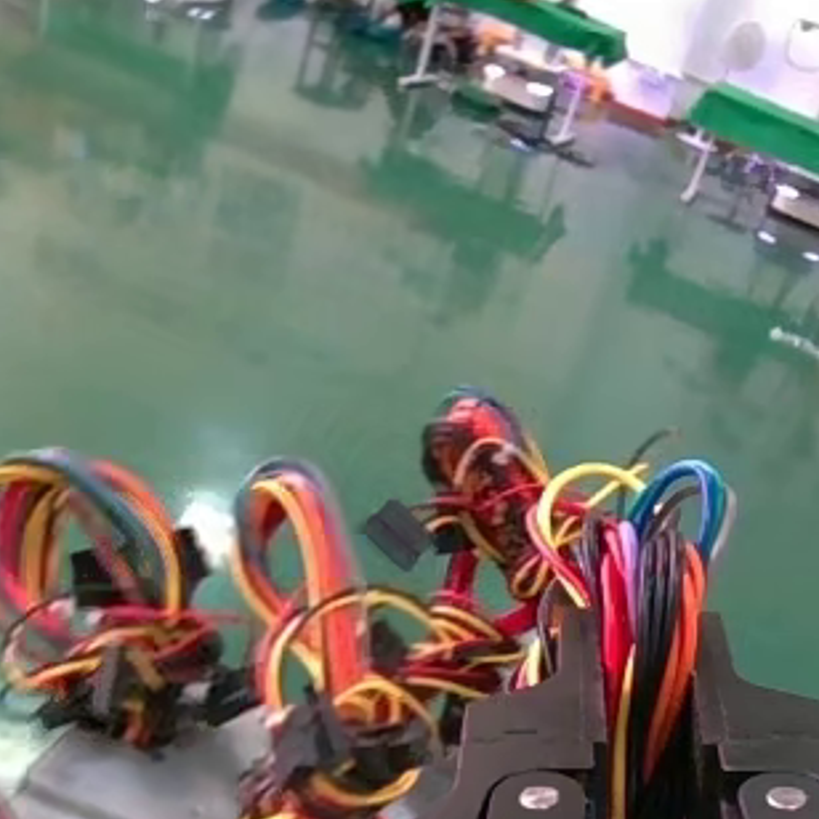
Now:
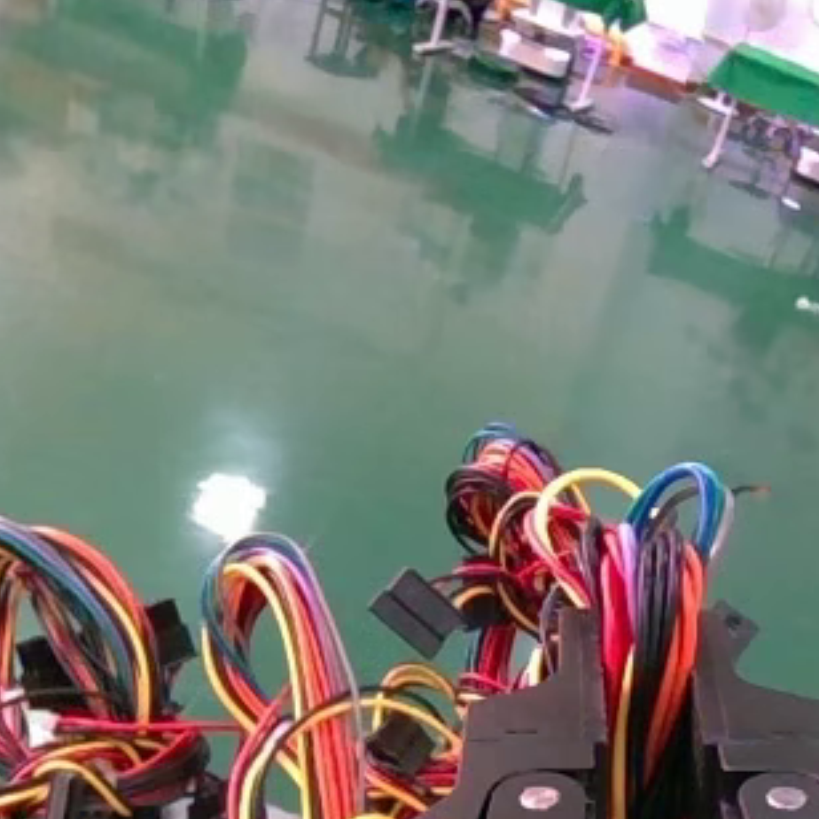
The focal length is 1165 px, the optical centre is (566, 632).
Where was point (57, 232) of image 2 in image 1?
[42, 252]
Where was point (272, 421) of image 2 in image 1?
[254, 437]
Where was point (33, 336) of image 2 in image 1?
[24, 351]
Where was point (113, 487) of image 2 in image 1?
hidden
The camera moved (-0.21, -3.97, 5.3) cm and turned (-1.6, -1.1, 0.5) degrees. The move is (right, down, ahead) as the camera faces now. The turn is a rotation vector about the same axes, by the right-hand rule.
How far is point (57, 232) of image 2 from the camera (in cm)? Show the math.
In image 1: (42, 252)
Lens distortion: small
Corrected for the turn = (42, 252) rotated by (1.6, 1.1, -0.5) degrees = (60, 224)
Shift in y = 224 - 232 = -8 px, too small to triangulate
Depth by eye ~ 263.8 cm
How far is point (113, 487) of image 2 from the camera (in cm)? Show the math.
In image 1: hidden, so can't triangulate
Depth by eye ~ 197.0 cm
